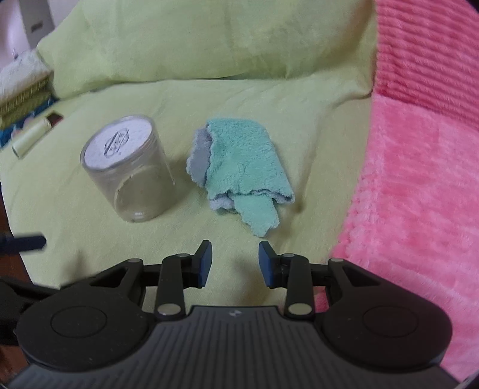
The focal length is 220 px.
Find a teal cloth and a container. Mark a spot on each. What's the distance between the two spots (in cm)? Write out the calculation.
Teal cloth: pixel (242, 161), depth ≈ 24.0 cm
Container: pixel (131, 174), depth ≈ 18.6 cm
Gap in the image plane ≈ 10.2 cm
Depth gap = 24.0 - 18.6 = 5.4 cm
Distance = √(gap in the image plane² + depth gap²) = √(10.2² + 5.4²) = 11.5 cm
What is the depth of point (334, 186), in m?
0.241
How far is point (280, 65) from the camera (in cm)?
41.3
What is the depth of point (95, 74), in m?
0.702
